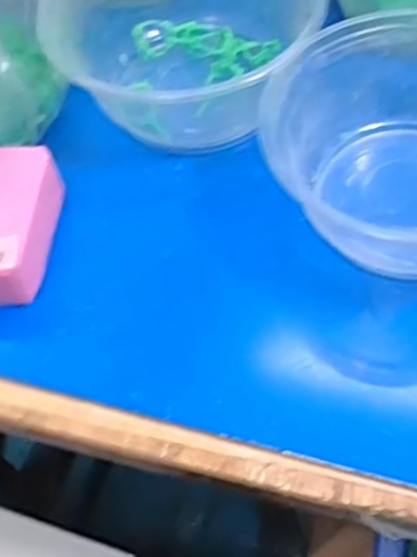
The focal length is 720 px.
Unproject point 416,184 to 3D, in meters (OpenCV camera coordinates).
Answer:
(0.101, -0.045, 0.340)

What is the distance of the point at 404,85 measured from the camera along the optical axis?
350 millimetres

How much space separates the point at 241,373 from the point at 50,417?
0.080 m

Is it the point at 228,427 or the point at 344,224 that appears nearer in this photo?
the point at 228,427

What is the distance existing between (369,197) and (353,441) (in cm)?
11.9

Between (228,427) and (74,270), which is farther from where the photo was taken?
(74,270)

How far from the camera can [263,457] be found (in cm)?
28.6

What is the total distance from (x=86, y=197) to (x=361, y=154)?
139 mm

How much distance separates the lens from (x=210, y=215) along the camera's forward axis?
35.1cm

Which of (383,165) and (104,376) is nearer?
(104,376)

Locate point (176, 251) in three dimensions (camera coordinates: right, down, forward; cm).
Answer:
(-1.5, -1.3, 34.5)

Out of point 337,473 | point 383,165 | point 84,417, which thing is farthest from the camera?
point 383,165

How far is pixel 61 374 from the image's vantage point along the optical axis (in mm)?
317

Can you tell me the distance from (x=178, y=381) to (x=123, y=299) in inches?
2.05

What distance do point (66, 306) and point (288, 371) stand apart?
107 millimetres

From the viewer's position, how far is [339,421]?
0.952 feet

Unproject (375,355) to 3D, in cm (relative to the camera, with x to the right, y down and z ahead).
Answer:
(7.2, 3.3, 30.5)

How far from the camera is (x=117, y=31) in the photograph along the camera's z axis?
0.405 meters

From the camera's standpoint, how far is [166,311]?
12.92 inches

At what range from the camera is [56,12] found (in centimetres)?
35.8

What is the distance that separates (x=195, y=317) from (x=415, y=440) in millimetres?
108

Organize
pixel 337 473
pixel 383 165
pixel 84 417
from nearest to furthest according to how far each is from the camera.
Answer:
pixel 337 473 < pixel 84 417 < pixel 383 165

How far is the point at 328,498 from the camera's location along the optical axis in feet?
0.903
